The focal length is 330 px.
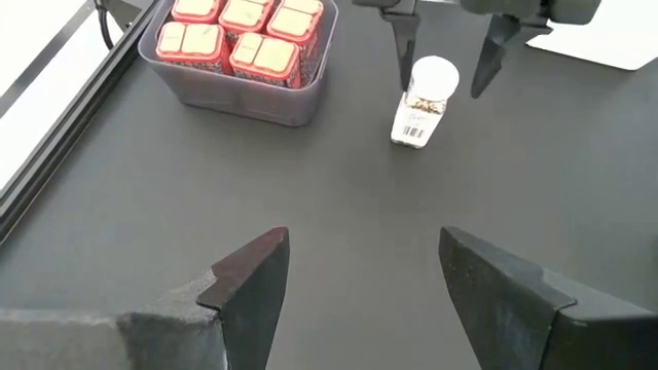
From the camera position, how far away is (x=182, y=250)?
1.153ft

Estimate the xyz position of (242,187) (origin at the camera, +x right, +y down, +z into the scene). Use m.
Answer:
(-0.102, -0.001, 0.381)

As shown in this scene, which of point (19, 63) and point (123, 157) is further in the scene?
point (19, 63)

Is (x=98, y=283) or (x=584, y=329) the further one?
(x=98, y=283)

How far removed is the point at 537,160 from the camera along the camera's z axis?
1.346ft

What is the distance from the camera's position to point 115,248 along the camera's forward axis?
1.145 ft

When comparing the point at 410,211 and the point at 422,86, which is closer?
the point at 422,86

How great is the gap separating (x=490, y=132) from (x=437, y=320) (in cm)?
24.3

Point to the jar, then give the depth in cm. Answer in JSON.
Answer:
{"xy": [422, 101], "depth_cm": 31.9}

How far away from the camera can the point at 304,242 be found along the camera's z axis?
360 millimetres

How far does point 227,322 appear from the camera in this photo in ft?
0.20

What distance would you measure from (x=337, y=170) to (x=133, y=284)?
0.25 m

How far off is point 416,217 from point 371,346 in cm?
14.4

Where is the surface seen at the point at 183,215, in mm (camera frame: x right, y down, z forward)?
(-163, 29, 366)

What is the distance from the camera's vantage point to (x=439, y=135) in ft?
1.37

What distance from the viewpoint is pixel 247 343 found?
7.3cm

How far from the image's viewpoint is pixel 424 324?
33.4 centimetres

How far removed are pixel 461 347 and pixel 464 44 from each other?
0.40 m
